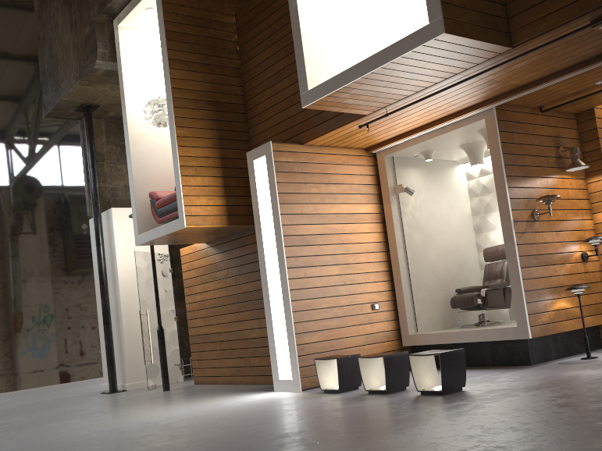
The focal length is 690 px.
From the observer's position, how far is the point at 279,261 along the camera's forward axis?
851 centimetres

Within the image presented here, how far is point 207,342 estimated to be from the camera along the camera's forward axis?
10978 millimetres

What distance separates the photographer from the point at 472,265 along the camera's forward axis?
10210 mm

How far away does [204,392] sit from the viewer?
32.1ft

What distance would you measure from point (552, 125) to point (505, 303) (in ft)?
7.82

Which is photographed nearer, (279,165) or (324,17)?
(324,17)

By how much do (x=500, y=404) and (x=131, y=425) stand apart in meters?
3.72

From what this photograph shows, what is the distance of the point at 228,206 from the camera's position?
9476mm

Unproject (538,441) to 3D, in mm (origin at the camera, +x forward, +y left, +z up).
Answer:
(3940, -1367, -1243)

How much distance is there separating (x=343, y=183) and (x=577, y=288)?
126 inches

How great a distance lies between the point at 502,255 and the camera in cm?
943

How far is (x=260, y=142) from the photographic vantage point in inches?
381

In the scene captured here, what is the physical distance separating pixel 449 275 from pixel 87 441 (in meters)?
5.57

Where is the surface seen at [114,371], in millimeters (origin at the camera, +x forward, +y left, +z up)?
(11879, 3214, -2523)

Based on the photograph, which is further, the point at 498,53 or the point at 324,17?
the point at 324,17

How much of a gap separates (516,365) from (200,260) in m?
5.26

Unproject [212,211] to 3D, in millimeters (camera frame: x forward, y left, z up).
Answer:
(9314, 1186, 193)

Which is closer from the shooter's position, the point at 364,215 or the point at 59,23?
the point at 364,215

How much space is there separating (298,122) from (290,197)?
3.37 feet

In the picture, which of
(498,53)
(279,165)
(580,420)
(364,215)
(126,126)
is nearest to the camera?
(580,420)

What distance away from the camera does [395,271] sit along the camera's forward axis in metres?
9.37

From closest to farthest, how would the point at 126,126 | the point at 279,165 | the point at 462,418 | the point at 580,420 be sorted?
the point at 580,420 → the point at 462,418 → the point at 279,165 → the point at 126,126

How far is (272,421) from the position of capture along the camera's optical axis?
6.04 meters
